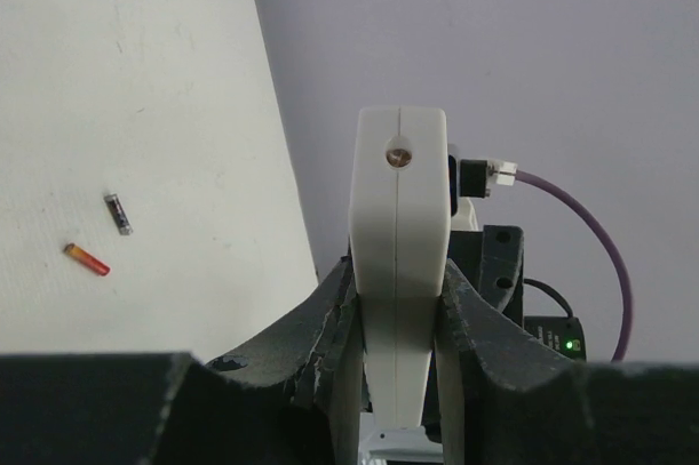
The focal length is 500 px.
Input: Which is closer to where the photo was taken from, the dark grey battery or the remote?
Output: remote
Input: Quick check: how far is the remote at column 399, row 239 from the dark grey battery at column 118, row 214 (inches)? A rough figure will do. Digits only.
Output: 19
